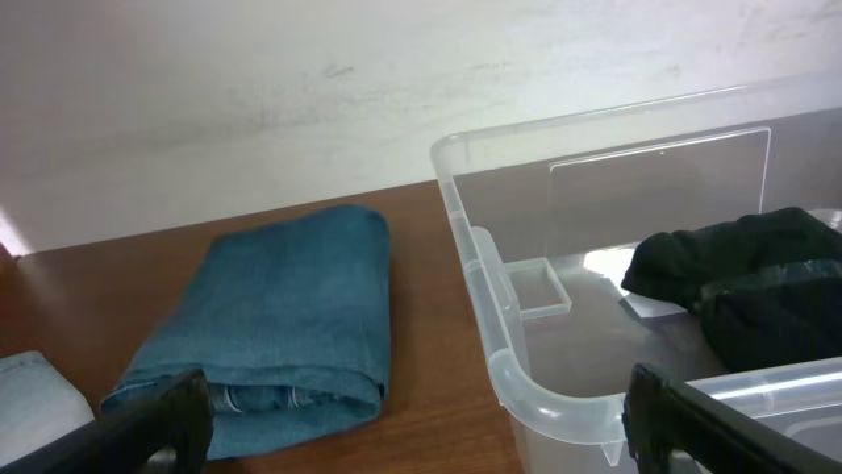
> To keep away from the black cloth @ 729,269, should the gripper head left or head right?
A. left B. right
A.
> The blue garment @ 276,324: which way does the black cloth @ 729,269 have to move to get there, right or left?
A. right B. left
B.
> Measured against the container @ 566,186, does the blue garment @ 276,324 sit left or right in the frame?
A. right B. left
B.
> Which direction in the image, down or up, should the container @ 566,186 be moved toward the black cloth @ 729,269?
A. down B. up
A.
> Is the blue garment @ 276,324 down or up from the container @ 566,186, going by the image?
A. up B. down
B.
